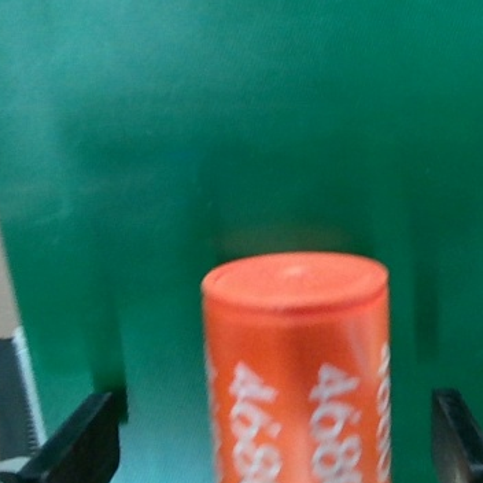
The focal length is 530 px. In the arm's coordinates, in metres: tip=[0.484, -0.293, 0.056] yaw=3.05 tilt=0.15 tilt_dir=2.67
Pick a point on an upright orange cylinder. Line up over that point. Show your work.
Upright orange cylinder: pixel (297, 383)
Spot straight below the gripper: (278, 403)
Gap right in the image ≈ 0.002 m
Gap up in the image ≈ 0.028 m
Image right, in the arm's axes = (cos(yaw), sin(yaw)) = (cos(3.05), sin(3.05)) = (-0.996, 0.091)
Image up, in the arm's axes = (-sin(yaw), cos(yaw)) = (-0.091, -0.996)
Move = gap right × image right + gap up × image up = 0.002 × (-0.996, 0.091) + 0.028 × (-0.091, -0.996) = (-0.005, -0.028) m
Target = tip + move = (0.484, -0.293) + (-0.005, -0.028) = (0.479, -0.321) m
Distance to move = √((-0.005)² + (-0.028)²) = 0.028 m
Lined up already (within 0.02 m)? 0.028 ≥ 0.02, so no
